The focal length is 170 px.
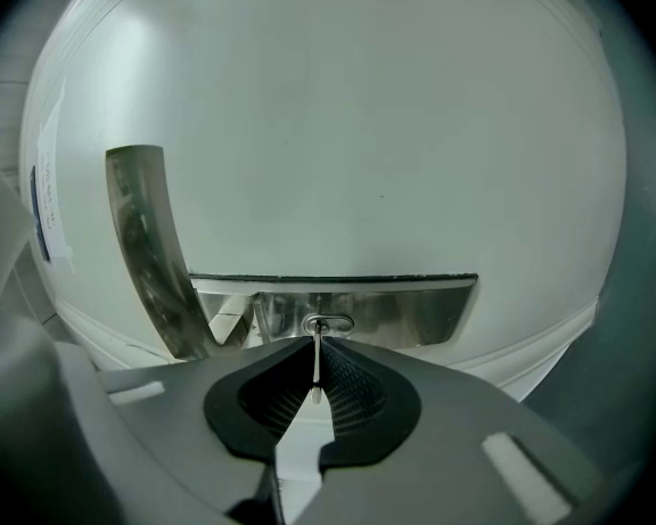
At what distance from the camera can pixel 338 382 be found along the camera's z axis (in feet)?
0.283

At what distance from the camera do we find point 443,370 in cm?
6.7

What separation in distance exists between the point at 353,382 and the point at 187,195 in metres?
0.145

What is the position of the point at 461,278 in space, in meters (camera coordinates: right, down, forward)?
(0.119, 0.015, 0.132)

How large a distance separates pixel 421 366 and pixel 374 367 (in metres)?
0.025

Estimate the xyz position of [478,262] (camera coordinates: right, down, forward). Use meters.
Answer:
(0.126, 0.001, 0.118)

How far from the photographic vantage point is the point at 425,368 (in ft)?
0.235

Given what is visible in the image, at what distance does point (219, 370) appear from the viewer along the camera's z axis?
0.061 m

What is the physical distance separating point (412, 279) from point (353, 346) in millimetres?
71

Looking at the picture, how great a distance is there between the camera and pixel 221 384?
0.174 feet

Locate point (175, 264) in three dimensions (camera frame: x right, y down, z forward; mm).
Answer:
(-73, 2, 66)

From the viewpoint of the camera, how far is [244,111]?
0.070m

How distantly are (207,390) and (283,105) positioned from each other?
0.446 ft

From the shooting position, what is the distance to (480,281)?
0.126 metres

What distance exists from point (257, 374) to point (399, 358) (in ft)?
0.238

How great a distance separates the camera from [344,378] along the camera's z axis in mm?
83

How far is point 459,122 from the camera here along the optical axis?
7.5cm
